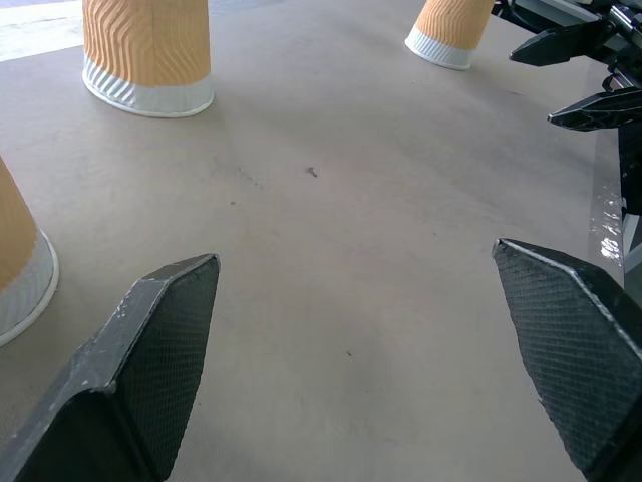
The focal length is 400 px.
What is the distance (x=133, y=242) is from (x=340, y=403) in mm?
102

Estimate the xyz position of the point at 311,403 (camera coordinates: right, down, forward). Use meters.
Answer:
(-0.003, 0.054, 0.132)

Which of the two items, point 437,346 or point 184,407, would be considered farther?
point 437,346

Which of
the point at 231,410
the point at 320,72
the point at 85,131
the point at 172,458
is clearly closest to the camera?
the point at 172,458

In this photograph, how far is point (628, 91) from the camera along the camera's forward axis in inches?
9.83

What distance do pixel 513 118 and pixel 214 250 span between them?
311 millimetres

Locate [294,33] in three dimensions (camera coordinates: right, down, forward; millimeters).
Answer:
(-25, -192, 359)

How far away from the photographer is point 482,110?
349mm

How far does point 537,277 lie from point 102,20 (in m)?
0.22

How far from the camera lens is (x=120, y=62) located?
203 mm

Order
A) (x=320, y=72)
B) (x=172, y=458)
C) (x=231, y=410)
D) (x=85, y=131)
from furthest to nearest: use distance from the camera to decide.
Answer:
(x=320, y=72) → (x=85, y=131) → (x=231, y=410) → (x=172, y=458)

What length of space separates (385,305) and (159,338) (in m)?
0.12

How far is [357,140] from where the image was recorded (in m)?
0.26

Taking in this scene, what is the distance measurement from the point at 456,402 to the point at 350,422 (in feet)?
0.14

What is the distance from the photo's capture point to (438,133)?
0.30 m

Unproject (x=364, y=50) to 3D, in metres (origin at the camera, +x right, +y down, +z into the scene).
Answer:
(0.042, -0.184, 0.375)

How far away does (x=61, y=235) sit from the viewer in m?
0.15

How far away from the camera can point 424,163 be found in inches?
10.26

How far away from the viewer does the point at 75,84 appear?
22.2cm

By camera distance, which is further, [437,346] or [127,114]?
[127,114]

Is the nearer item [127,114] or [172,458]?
[172,458]

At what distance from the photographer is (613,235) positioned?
0.26 m

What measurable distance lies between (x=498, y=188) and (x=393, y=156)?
0.244 ft
